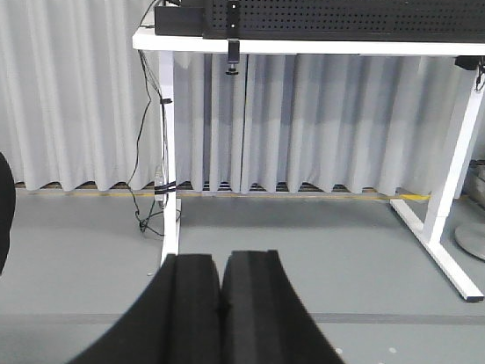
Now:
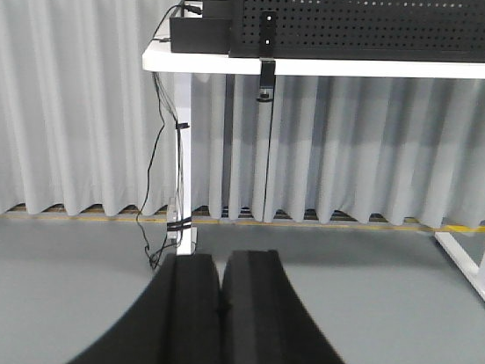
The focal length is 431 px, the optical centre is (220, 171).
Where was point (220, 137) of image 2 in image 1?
[200, 117]
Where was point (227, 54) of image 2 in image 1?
[201, 36]
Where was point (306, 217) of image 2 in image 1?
[278, 189]
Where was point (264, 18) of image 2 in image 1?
[230, 7]
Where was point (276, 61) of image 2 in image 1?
[240, 41]
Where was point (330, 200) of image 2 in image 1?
[299, 173]
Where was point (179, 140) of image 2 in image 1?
[164, 114]
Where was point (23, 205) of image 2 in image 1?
[22, 183]
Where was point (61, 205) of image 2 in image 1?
[58, 182]
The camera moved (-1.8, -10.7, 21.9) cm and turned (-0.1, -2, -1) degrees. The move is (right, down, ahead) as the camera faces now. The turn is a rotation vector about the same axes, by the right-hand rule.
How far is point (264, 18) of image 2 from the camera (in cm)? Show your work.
Match in image 1: (230, 7)
Lens distortion: small
With the camera's turn undone = (230, 7) rotated by (0.1, 2, 1) degrees = (248, 6)
Disparity in x = 248 − 264 = -16 px
Pixels from centre = 248 − 220 = 28 px
Depth = (focal length × move right − pixels from centre × move ahead) / disparity = (431 × (-1.8) − 28 × 21.9) / (-16) = (-775.8 − 613.2) / (-16) = -1389 / (-16) = 86.8 cm
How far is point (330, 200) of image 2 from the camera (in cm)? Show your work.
Match in image 1: (299, 173)
Lens distortion: small
With the camera's turn undone = (299, 173) rotated by (0.1, 2, 1) degrees = (315, 174)
Disparity in y = 174 − 200 = -26 px
Pixels from centre = 174 − 171 = 3 px
Depth = (focal length × move down − pixels from centre × move ahead) / disparity = (431 × (-10.7) − 3 × 21.9) / (-26) = (-4611.7 − 65.7) / (-26) = -4677.4 / (-26) = 179.9 cm
